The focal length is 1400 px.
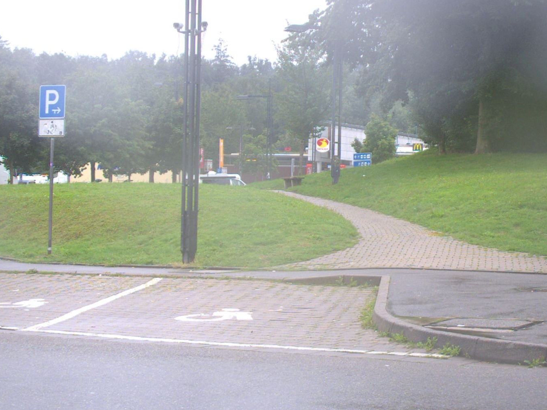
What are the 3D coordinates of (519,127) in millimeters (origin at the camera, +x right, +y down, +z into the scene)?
(8843, -2764, 49907)

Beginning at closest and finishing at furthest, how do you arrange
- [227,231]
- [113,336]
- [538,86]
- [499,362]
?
[499,362] → [113,336] → [227,231] → [538,86]

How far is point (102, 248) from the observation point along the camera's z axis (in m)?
26.3

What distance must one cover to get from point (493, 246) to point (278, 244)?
3814 millimetres

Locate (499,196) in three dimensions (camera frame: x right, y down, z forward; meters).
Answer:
(5.04, -0.20, 31.03)

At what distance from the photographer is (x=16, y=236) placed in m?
28.8

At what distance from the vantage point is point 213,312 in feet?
53.5

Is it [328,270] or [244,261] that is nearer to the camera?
[328,270]

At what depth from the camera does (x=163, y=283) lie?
20270mm

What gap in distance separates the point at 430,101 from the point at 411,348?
37.3 m

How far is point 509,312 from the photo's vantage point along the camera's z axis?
47.3 feet

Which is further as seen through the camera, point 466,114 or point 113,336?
point 466,114

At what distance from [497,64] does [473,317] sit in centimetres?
3252

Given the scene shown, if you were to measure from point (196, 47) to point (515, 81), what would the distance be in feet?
77.4

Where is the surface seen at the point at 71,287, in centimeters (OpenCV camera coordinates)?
(-284, 115, 1974)

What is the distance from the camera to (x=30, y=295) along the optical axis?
60.6ft

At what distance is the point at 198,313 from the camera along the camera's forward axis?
53.7 ft

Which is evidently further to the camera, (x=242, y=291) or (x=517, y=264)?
(x=517, y=264)

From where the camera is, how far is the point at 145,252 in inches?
1002

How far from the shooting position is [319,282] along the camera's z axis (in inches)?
764

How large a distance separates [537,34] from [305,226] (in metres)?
26.7

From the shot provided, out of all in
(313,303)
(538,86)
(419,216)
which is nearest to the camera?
(313,303)

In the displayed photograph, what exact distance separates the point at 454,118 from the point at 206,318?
126 feet
